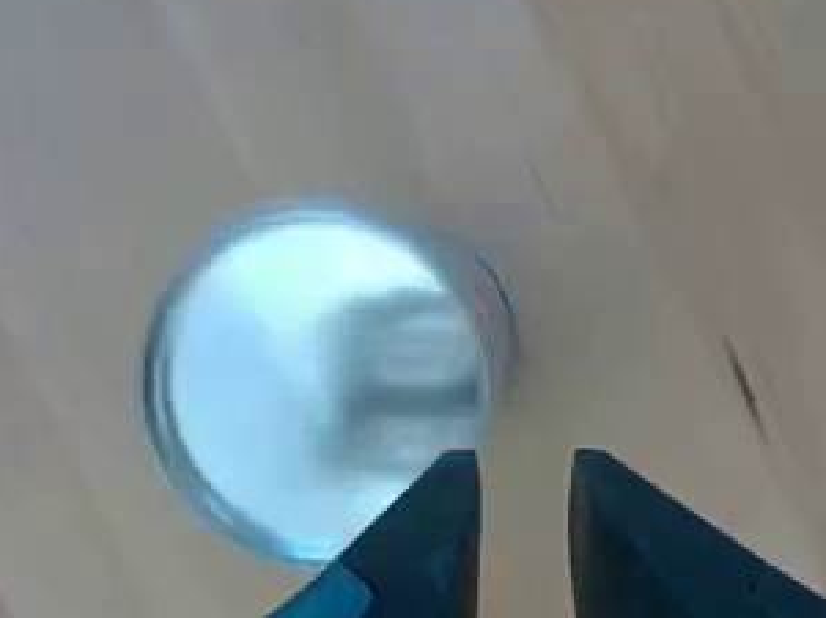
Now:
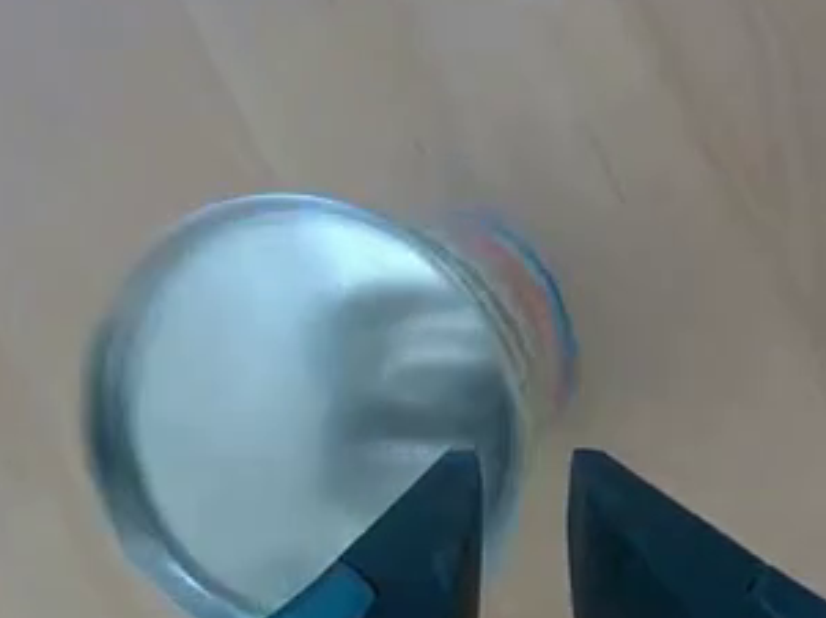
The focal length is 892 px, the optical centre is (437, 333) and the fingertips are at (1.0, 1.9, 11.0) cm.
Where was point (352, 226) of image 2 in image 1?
[358, 236]
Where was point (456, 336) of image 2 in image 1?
[443, 331]
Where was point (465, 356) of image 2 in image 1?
[450, 348]
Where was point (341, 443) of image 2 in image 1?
[347, 425]
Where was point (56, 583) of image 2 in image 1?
[68, 574]
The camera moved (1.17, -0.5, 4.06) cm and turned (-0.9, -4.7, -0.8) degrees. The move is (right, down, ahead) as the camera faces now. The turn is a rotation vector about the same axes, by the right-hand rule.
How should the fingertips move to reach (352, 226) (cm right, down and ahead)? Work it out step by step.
Same point in image 1: (358, 236)
Lens distortion: small
Without the rotation = (358, 236) rotated by (0.9, 4.7, 0.8) degrees = (433, 222)
Shift in x = 433 − 352 = 81 px
Pixels from centre = 433 − 437 = -4 px
Depth = (focal length × move right − pixels from centre × move ahead) ÷ shift = (892 × 1.17 − (-4) × 4.06) ÷ 81 = (1043.64 − (-16.24)) ÷ 81 = 1059.88 ÷ 81 = 13.1 cm
Right of the camera = (x − centre x) × depth ÷ focal length = (352 − 437) × 13.1 ÷ 892 = -1.2 cm
Down from the camera = (y − centre y) × depth ÷ focal length = (226 − 333) × 13.1 ÷ 892 = -1.6 cm
Offset = (right, down, depth) − fingertips = (-1.2, -1.6, 13.1) − (1.0, 1.9, 11.0) = (-2.2, -3.5, 2.1) cm
Between the fingers? no
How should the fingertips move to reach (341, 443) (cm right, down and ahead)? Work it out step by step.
Same point in image 1: (347, 425)
Lens distortion: small
Without the rotation = (347, 425) rotated by (0.9, 4.7, 0.8) degrees = (419, 410)
Shift in x = 419 − 341 = 78 px
Pixels from centre = 419 − 437 = -18 px
Depth = (focal length × move right − pixels from centre × move ahead) ÷ shift = (892 × 1.17 − (-18) × 4.06) ÷ 78 = (1043.64 − (-73.08)) ÷ 78 = 1116.72 ÷ 78 = 14.3 cm
Right of the camera = (x − centre x) × depth ÷ focal length = (341 − 437) × 14.3 ÷ 892 = -1.5 cm
Down from the camera = (y − centre y) × depth ÷ focal length = (443 − 333) × 14.3 ÷ 892 = 1.8 cm
Offset = (right, down, depth) − fingertips = (-1.5, 1.8, 14.3) − (1.0, 1.9, 11.0) = (-2.5, -0.1, 3.3) cm
Between the fingers? no
